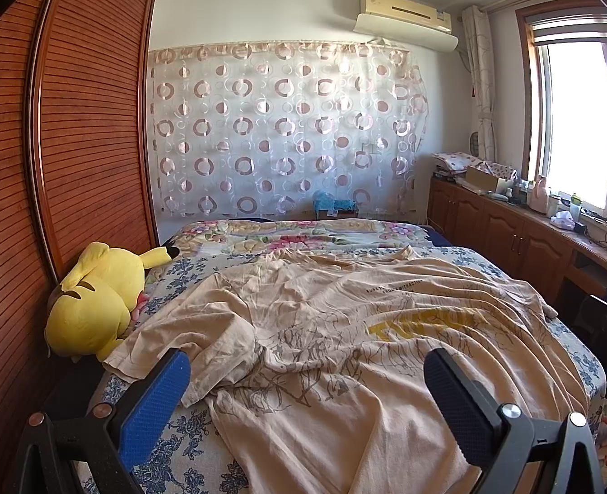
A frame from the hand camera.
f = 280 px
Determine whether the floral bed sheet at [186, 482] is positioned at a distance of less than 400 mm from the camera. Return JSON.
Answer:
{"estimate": true}
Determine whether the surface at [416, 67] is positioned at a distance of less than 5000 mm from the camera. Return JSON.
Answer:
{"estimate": true}
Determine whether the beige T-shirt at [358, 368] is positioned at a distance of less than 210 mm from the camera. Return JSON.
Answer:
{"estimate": false}
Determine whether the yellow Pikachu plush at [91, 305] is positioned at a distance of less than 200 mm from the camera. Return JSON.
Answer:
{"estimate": false}
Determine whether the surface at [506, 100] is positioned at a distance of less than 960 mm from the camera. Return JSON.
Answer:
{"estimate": false}
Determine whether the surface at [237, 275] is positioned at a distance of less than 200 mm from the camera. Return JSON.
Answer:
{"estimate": false}
